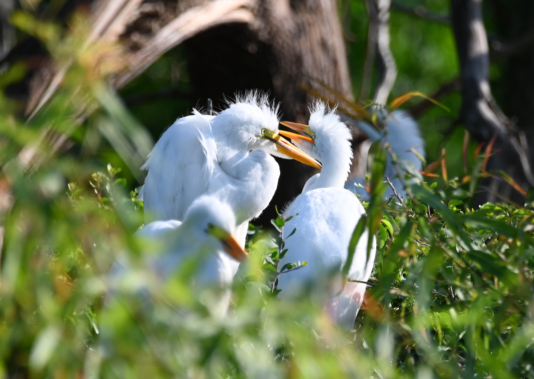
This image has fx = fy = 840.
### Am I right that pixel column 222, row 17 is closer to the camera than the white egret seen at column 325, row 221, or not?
No.

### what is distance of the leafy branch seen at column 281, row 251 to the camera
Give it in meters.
1.255 meters.

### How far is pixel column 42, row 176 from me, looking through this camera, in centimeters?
92.1 centimeters.

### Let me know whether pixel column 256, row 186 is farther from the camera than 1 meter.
Yes.

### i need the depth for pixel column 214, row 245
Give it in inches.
44.6 inches.

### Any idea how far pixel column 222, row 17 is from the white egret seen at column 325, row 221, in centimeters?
86.7 centimeters.

